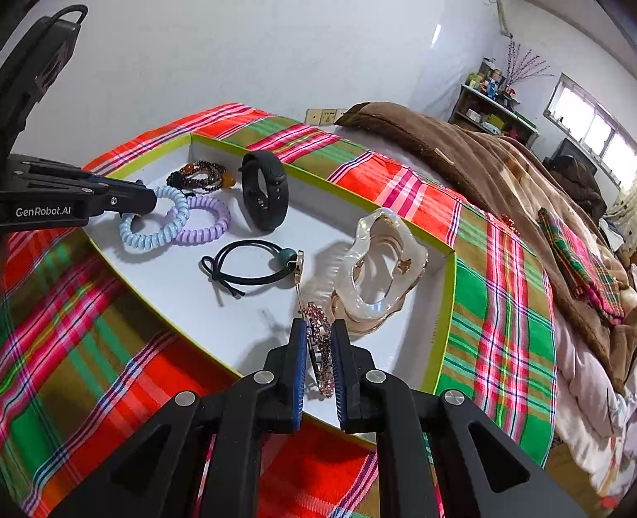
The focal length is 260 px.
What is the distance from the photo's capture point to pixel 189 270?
15.5 centimetres

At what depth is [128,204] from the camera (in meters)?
0.134

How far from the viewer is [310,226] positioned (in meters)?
0.204

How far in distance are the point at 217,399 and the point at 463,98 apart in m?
2.495

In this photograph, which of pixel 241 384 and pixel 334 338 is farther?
pixel 334 338

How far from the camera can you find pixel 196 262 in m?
0.160

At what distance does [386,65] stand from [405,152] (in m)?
1.095

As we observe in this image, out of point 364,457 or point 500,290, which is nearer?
point 364,457

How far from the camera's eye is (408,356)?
14.5cm

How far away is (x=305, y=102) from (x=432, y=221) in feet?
3.289

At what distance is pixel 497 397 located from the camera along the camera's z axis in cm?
13.2

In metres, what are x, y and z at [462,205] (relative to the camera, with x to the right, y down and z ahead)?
(0.189, -0.071, 0.291)

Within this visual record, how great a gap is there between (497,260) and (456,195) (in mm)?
118

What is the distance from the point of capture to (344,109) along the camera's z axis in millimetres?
1143

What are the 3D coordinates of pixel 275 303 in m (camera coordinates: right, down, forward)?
(-0.026, 0.027, 0.154)

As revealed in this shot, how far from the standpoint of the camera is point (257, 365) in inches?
5.00

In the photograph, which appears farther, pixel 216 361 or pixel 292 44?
pixel 292 44
